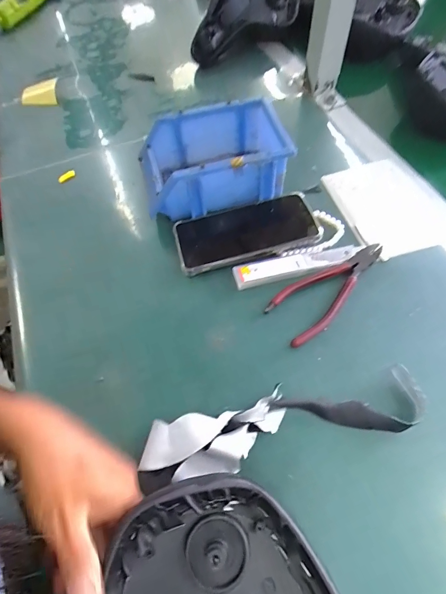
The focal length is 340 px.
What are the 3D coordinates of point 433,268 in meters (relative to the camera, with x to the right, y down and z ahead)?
(0.235, -0.032, 0.383)

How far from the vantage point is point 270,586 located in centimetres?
22.3

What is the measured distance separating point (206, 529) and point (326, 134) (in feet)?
1.72

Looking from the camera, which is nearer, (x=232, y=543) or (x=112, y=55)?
(x=232, y=543)

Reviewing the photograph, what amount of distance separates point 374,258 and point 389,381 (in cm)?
14.2

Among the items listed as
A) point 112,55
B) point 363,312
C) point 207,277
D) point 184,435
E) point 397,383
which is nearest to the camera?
point 184,435

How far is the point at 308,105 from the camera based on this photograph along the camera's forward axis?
58.5cm

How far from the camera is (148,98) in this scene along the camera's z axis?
62.5 centimetres

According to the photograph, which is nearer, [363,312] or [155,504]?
[155,504]

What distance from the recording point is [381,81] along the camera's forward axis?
0.69m

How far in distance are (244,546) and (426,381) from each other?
8.46 inches

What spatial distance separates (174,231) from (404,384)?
0.968ft

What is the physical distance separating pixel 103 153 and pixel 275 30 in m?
0.45

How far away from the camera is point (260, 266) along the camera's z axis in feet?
1.26

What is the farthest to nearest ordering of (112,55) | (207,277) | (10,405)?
(112,55) > (207,277) > (10,405)

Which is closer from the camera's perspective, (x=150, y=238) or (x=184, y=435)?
(x=184, y=435)

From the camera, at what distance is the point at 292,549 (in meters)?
0.23

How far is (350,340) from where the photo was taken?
340 mm

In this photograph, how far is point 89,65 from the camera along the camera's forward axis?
76.6 cm

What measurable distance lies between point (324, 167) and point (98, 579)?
49.3cm

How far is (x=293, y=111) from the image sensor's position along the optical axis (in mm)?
600

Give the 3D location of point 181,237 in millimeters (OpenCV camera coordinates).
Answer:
(-53, -76, 441)

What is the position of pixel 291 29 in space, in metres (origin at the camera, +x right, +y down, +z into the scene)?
(0.138, -0.541, 0.693)
